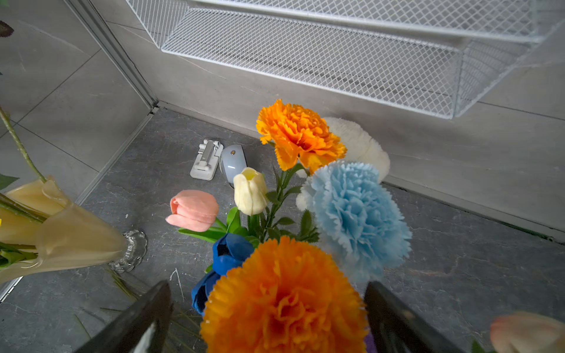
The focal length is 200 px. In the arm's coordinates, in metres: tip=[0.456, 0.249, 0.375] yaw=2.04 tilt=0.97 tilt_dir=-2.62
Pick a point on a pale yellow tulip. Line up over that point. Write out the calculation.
Pale yellow tulip: at (250, 185)
Where the gripper would land: (284, 293)
Offset right in the image ≈ -0.023 m
Offset up in the image ≈ 0.072 m
Image right, in the arm's axes = (cos(yaw), sin(yaw)) = (cos(2.04), sin(2.04)) = (-0.452, 0.892)
Image up, in the arm's axes = (-sin(yaw), cos(yaw)) = (-0.892, -0.452)
Move = offset right × image right + offset up × image up = -0.023 × (-0.452, 0.892) + 0.072 × (-0.892, -0.452) = (-0.054, -0.053) m
Target = tip + move = (0.456, 0.249) + (-0.054, -0.053) = (0.402, 0.196) m
Distance to move = √((-0.054)² + (-0.053)²) = 0.076 m
Lined up to begin with (within 0.02 m)? 0.076 ≥ 0.02, so no
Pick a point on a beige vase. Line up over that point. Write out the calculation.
Beige vase: at (75, 240)
Where the gripper would land: (284, 293)
Offset right in the image ≈ -0.325 m
Offset up in the image ≈ 0.063 m
Image right, in the arm's axes = (cos(yaw), sin(yaw)) = (cos(2.04), sin(2.04)) = (-0.452, 0.892)
Image up, in the arm's axes = (-sin(yaw), cos(yaw)) = (-0.892, -0.452)
Move = offset right × image right + offset up × image up = -0.325 × (-0.452, 0.892) + 0.063 × (-0.892, -0.452) = (0.091, -0.318) m
Target = tip + move = (0.456, 0.249) + (0.091, -0.318) = (0.547, -0.069) m
Distance to move = √(0.091² + (-0.318)²) = 0.331 m
Lined up to begin with (within 0.02 m)? 0.331 ≥ 0.02, so no
